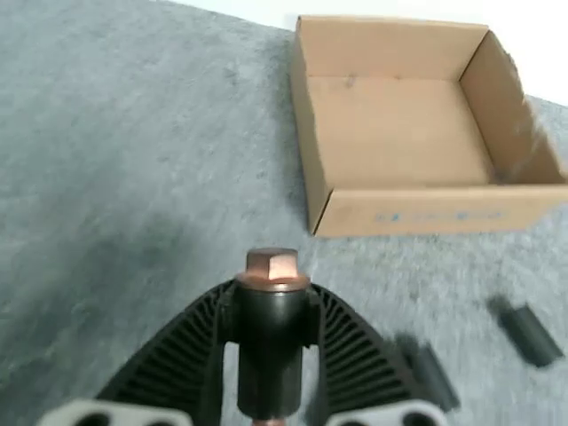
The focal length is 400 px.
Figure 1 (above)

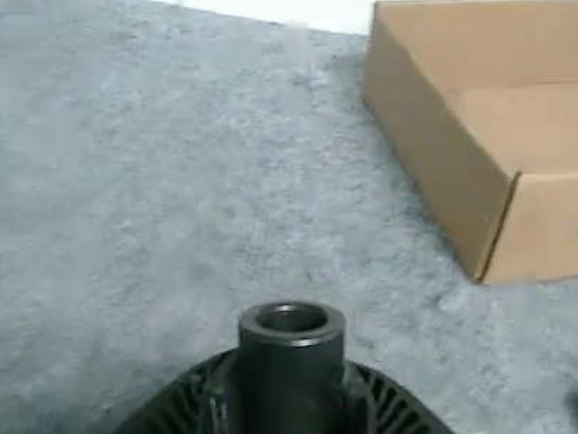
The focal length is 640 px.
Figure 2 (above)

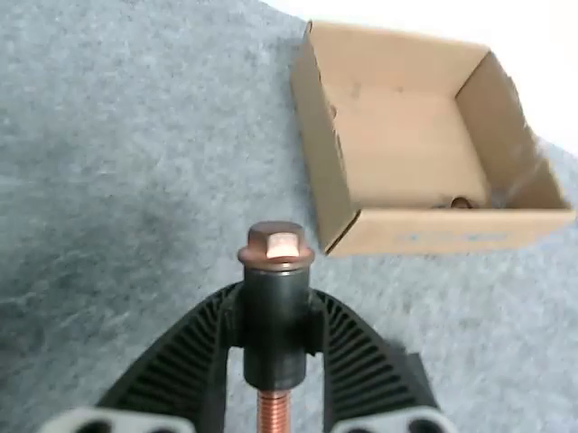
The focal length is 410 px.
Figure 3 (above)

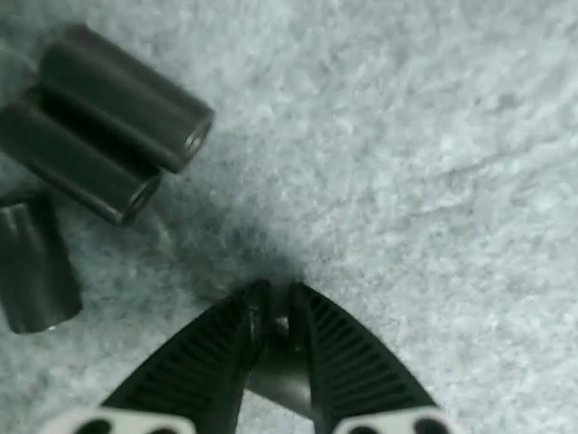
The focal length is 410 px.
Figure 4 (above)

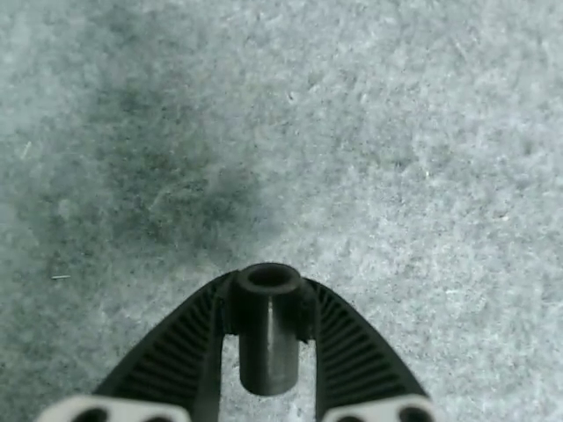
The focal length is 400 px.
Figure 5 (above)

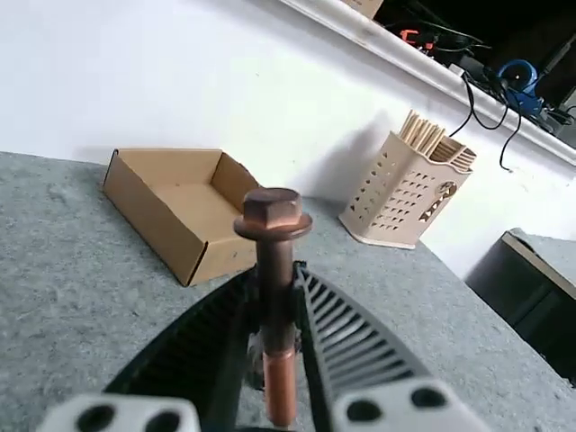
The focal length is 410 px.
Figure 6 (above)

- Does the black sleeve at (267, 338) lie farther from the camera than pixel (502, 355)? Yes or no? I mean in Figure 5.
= no
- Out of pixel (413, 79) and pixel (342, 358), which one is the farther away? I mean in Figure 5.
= pixel (413, 79)
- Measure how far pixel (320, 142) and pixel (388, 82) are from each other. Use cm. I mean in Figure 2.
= 4.3
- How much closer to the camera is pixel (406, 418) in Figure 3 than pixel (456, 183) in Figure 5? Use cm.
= 11.6
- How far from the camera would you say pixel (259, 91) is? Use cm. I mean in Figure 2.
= 35.5
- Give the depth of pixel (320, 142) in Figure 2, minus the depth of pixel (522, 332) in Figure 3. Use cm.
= 4.9
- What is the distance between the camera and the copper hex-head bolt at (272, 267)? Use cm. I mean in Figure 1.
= 10.6
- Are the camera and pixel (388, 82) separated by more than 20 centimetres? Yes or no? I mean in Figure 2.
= yes
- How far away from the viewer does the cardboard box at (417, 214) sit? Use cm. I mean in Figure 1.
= 24.3
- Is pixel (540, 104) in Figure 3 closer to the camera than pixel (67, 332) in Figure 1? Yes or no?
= no
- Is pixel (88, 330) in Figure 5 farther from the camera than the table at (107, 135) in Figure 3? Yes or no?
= no
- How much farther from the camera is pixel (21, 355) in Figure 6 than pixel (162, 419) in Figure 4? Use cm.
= 17.7
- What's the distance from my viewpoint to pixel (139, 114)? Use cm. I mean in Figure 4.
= 8.6
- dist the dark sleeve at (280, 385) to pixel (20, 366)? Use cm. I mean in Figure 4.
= 7.9
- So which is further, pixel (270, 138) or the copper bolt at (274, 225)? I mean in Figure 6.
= pixel (270, 138)
